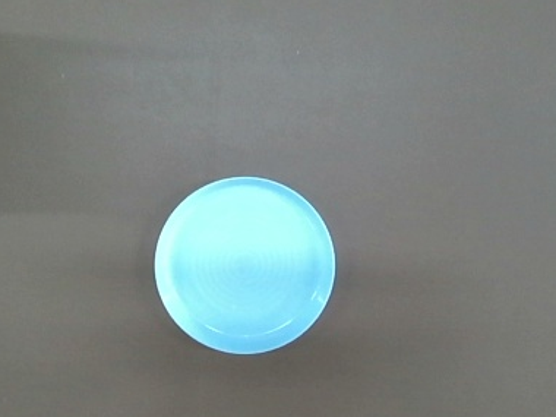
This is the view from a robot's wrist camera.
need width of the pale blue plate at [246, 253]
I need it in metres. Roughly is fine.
0.19
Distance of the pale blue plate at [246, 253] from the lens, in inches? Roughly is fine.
24
